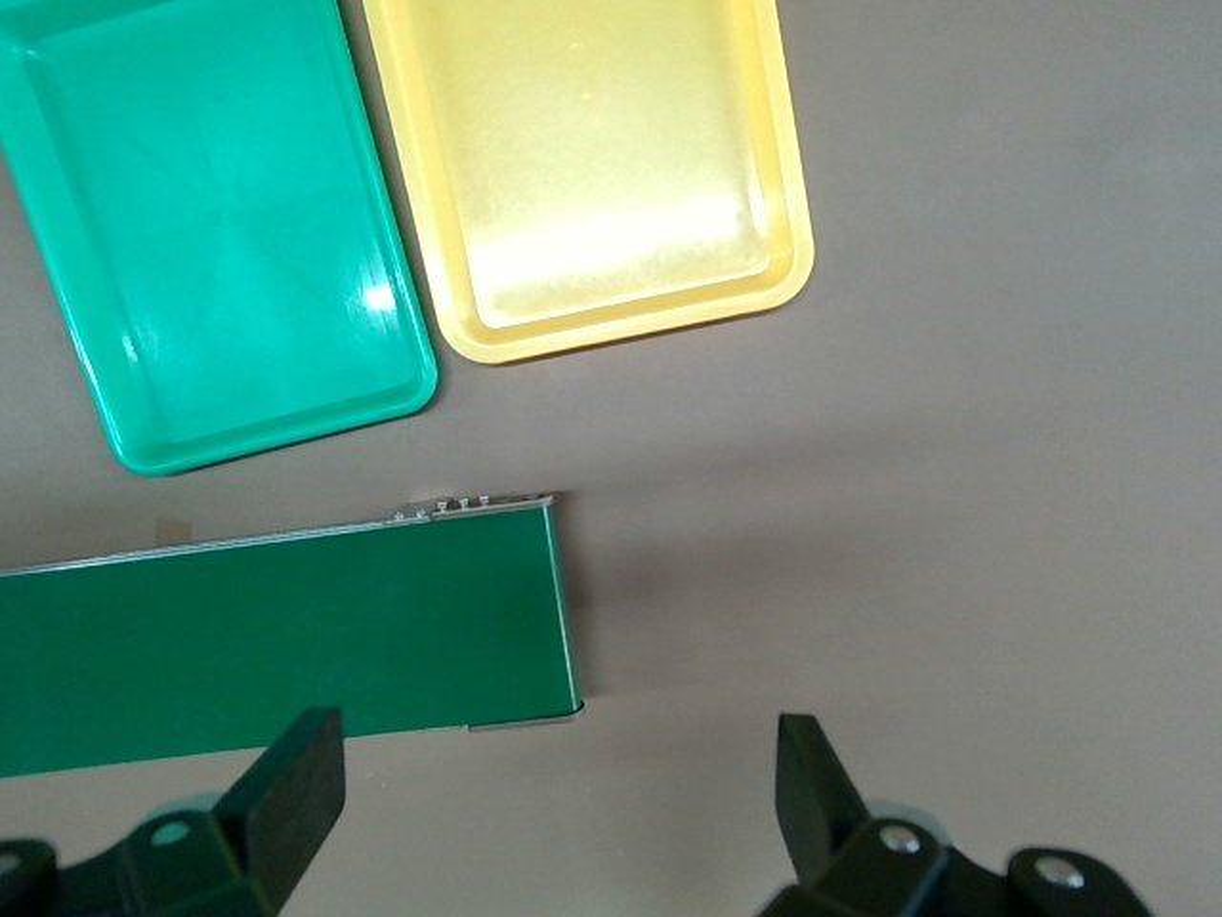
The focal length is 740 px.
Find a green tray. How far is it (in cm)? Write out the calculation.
Position in the image: (188, 142)
Endpoints: (43, 251), (376, 159)
Span in the image = √((376 - 43)² + (251 - 159)²) = 345 px
Real span ≈ 24.7 cm
Depth = focal length × real span / span in the image = 740 × 24.7 / 345 = 53.0 cm
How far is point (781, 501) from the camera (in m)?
0.559
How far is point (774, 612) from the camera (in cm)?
57.4
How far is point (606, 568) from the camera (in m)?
0.571
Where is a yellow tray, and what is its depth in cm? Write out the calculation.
Position in the image: (600, 161)
Endpoints: (407, 185), (793, 122)
Span in the image = √((793 - 407)² + (185 - 122)²) = 391 px
Real span ≈ 26.7 cm
Depth = focal length × real span / span in the image = 740 × 26.7 / 391 = 50.5 cm
